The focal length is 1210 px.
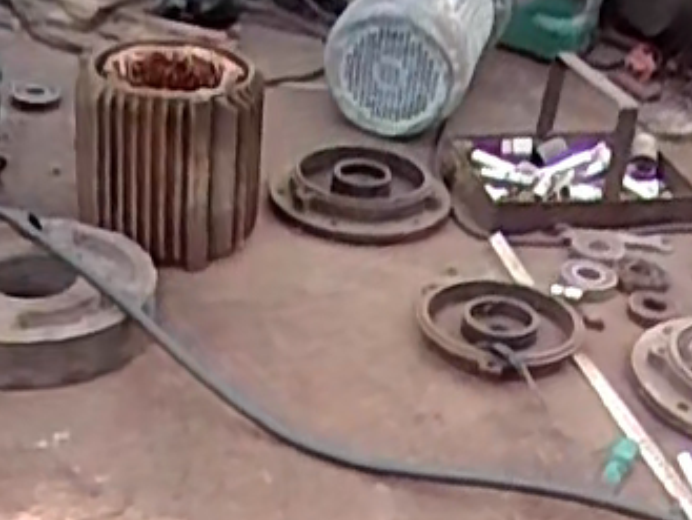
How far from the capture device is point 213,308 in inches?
51.37

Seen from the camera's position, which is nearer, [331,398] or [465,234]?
[331,398]

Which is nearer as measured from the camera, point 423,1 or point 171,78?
point 171,78

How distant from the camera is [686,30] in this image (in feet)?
5.906

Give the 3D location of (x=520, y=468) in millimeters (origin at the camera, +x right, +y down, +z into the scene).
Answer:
(161, 193, 1110)

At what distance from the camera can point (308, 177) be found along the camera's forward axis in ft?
4.694

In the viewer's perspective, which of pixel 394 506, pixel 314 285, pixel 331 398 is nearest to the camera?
pixel 394 506

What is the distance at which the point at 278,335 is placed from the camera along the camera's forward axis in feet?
4.127

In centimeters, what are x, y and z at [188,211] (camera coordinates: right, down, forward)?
(-16.9, -5.2, 131.4)

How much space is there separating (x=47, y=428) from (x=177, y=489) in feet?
0.488

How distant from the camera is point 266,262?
4.456 ft

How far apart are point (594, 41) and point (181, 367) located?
0.981 meters

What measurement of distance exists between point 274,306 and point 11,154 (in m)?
0.378

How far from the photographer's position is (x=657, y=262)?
1400mm

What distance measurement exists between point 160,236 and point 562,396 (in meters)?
0.470

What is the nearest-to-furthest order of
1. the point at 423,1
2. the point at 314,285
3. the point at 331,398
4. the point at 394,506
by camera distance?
the point at 394,506 < the point at 331,398 < the point at 314,285 < the point at 423,1

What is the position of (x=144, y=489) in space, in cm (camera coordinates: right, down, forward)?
(-17.5, 20.0, 106.1)

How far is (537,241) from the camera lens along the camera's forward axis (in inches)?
55.82

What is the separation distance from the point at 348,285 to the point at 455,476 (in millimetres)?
291

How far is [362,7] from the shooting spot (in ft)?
4.875

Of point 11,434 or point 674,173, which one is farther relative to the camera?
point 674,173

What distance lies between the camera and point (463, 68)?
1.535 metres

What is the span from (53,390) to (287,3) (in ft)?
2.777
